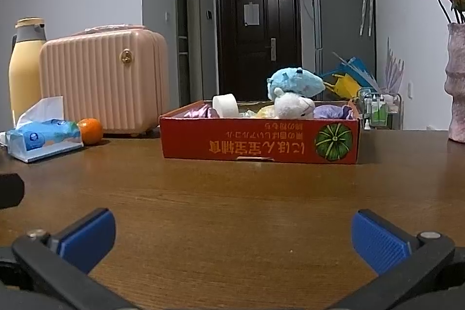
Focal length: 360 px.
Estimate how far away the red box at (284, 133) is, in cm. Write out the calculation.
Physical size ≈ 32.2 cm
Opposite edges: (160, 128), (358, 136)
Size in pixels = √((358 − 160)² + (136 − 128)²) = 198 px
Distance = focal length × physical size / size in pixels = 360 × 32.2 / 198 = 58.5 cm
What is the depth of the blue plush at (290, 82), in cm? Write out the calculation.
Physical size ≈ 8.7 cm
Opposite edges: (267, 84), (321, 80)
Size in pixels = √((321 − 267)² + (84 − 80)²) = 54 px
Distance = focal length × physical size / size in pixels = 360 × 8.7 / 54 = 58.0 cm
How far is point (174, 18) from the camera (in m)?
3.69
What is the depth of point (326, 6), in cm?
305.5
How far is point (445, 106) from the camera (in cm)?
132.9
